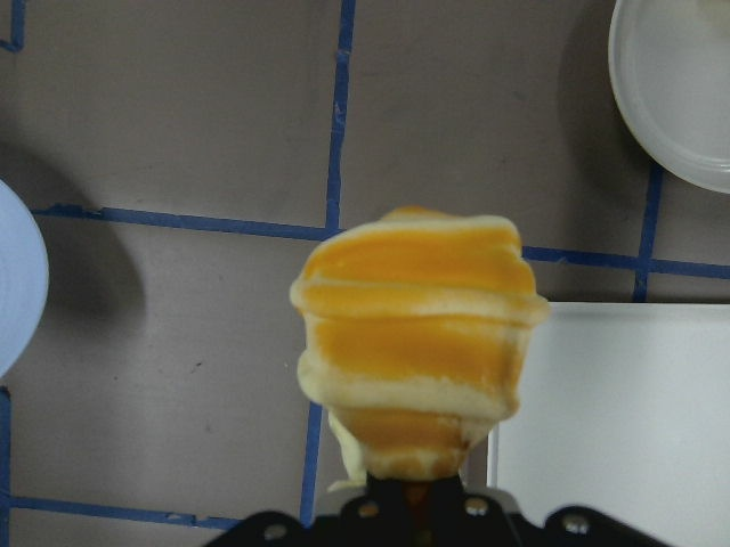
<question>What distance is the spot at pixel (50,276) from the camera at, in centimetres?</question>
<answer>40 centimetres</answer>
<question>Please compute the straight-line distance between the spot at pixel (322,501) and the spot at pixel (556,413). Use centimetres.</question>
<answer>33 centimetres</answer>
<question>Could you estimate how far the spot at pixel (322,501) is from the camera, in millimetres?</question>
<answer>121 millimetres</answer>
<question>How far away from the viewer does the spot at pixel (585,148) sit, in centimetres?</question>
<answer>39 centimetres</answer>
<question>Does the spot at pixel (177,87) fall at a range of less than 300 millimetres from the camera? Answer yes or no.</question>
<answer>no</answer>
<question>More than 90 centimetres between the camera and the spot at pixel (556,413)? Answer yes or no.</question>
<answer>no</answer>
